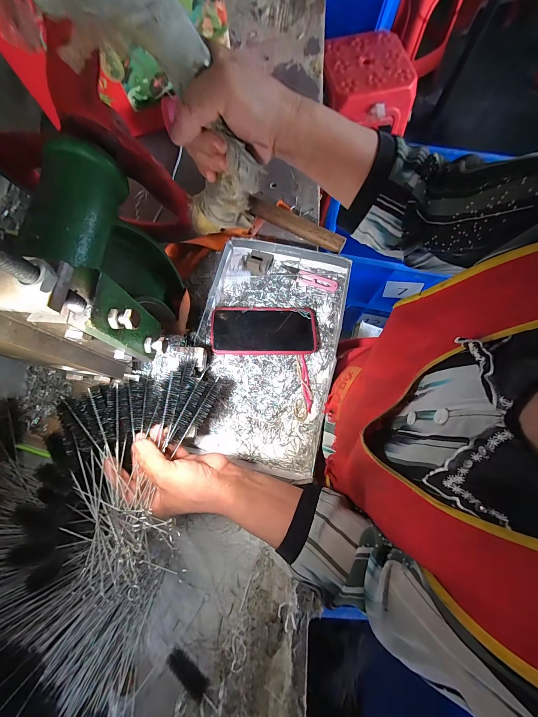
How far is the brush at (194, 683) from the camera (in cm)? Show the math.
Edges: (169, 654), (216, 708)
Physical size parallel to the image plane ≈ 8.4 cm
Size in pixels = √((216 − 169)² + (708 − 654)²) = 72 px
Focal length ≈ 270 px
Distance from the camera = focal length × physical size / size in pixels = 270 × 8.4 / 72 = 31.5 cm
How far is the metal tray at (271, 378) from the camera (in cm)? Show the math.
Edges: (300, 247), (254, 469)
Physical size parallel to the image plane ≈ 35.2 cm
Size in pixels = √((300 − 254)² + (469 − 247)²) = 227 px
Distance from the camera = focal length × physical size / size in pixels = 270 × 35.2 / 227 = 41.9 cm
